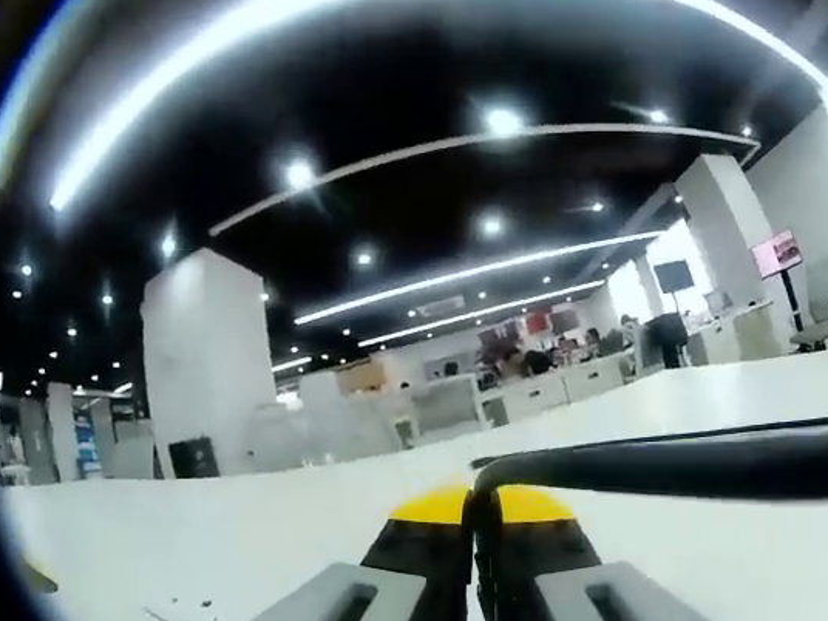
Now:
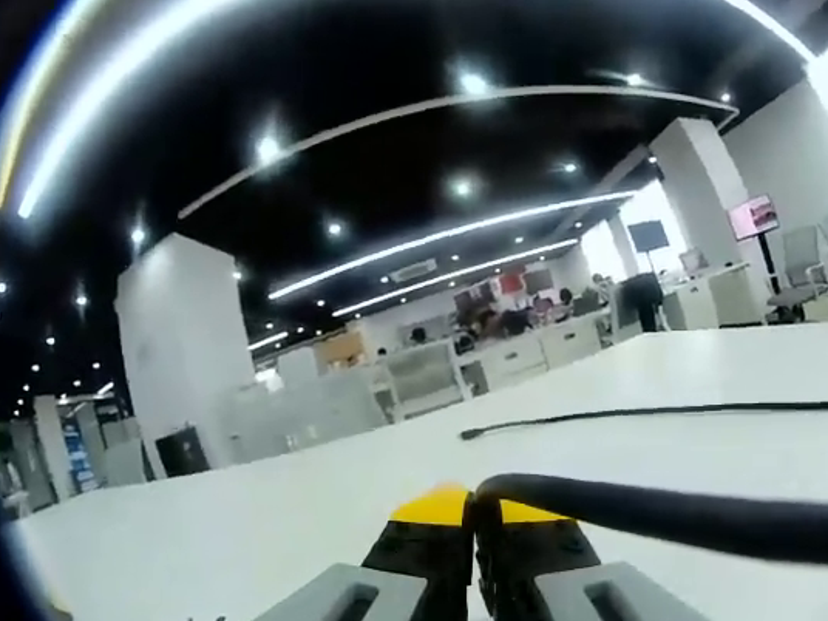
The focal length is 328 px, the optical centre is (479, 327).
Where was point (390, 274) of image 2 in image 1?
[417, 308]
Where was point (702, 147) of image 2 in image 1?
[725, 184]
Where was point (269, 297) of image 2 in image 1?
[295, 322]
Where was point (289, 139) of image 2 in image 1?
[317, 169]
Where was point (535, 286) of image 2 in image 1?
[561, 327]
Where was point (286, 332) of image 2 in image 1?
[310, 358]
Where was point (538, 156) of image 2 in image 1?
[564, 196]
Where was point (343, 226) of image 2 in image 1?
[371, 257]
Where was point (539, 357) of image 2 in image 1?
[562, 396]
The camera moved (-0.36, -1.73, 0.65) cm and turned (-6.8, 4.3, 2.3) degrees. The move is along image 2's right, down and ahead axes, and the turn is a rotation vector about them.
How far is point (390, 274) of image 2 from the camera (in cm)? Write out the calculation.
Match in image 1: (417, 308)
Lens distortion: small
Without the rotation = (417, 308) rotated by (6.8, -4.3, -2.3) degrees = (388, 271)
Parallax in y = 271 - 274 = -3 px, too small to triangulate
Depth ~ 463.3 cm
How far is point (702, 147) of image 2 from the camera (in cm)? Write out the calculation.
Match in image 1: (725, 184)
Lens distortion: too large to triangulate
Depth ~ 259.0 cm
